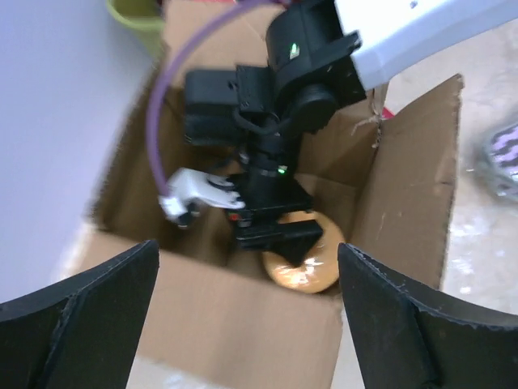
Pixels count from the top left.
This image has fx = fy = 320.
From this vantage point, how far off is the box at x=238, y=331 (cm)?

25.6 centimeters

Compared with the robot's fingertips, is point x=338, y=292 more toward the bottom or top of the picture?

bottom

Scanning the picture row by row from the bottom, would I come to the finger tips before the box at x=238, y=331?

no

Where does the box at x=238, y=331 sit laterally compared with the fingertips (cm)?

left 1.3 centimeters

